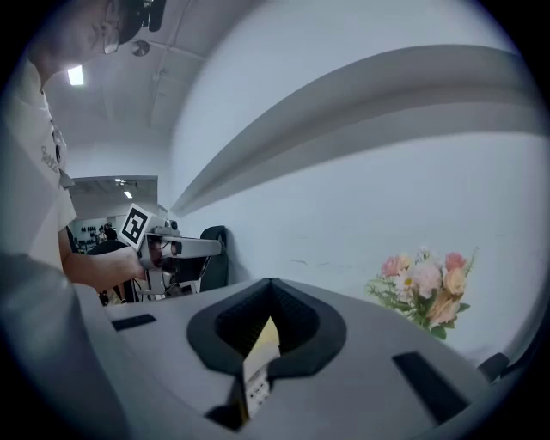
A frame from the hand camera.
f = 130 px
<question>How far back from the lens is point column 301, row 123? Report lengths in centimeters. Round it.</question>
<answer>~41 cm</answer>
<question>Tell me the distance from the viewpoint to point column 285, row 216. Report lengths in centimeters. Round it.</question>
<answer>~53 cm</answer>
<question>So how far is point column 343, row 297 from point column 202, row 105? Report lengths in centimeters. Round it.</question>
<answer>~128 cm</answer>
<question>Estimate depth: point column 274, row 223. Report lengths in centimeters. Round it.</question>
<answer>~58 cm</answer>
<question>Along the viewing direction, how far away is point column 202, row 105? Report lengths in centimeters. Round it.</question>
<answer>~74 cm</answer>
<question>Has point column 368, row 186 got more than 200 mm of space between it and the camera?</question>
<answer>yep</answer>
